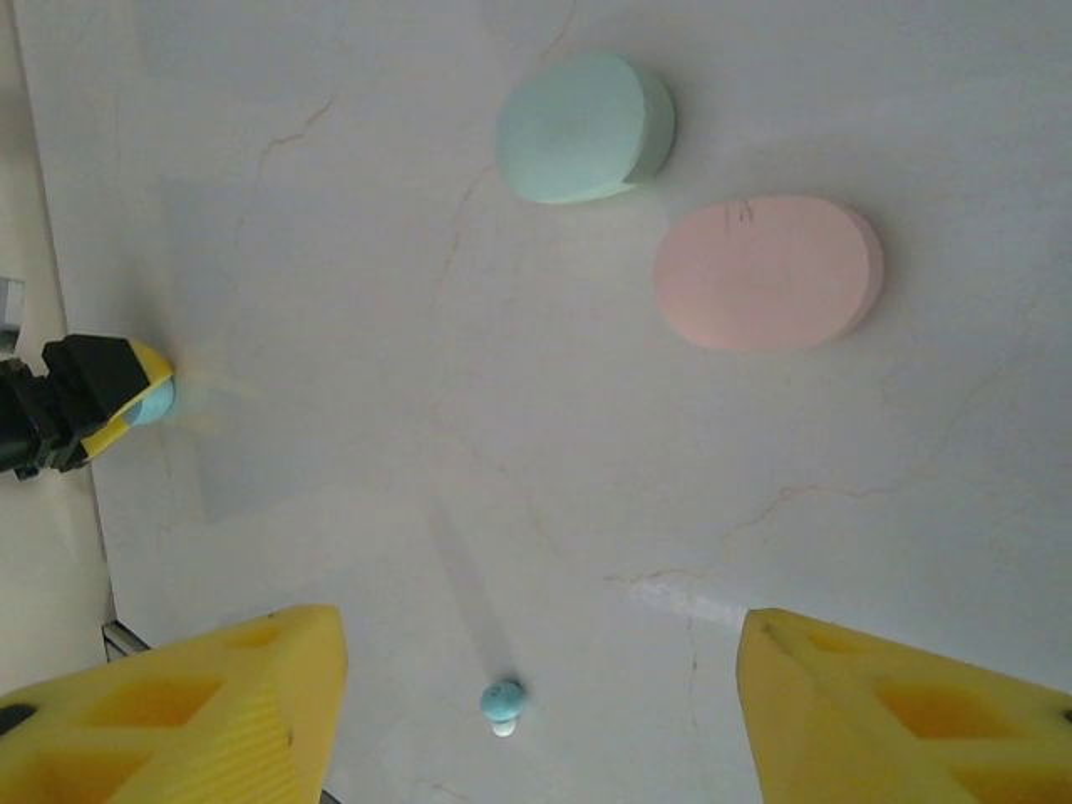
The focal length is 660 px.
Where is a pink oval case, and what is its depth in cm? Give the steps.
Location: (767, 273)
Edges: (768, 196), (768, 350)
Size in pixels = 350 - 196 = 154 px
Real size ≈ 4.0 cm
Depth = focal length · real size / size in pixels = 660 · 4.0 / 154 = 17.1 cm
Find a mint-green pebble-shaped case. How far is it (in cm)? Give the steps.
Location: (582, 128)
Edges: (498, 128), (675, 128)
Size in pixels = 675 - 498 = 177 px
Real size ≈ 5.8 cm
Depth = focal length · real size / size in pixels = 660 · 5.8 / 177 = 21.6 cm
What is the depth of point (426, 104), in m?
0.274
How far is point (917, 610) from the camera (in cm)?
18.3
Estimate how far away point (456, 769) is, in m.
0.338
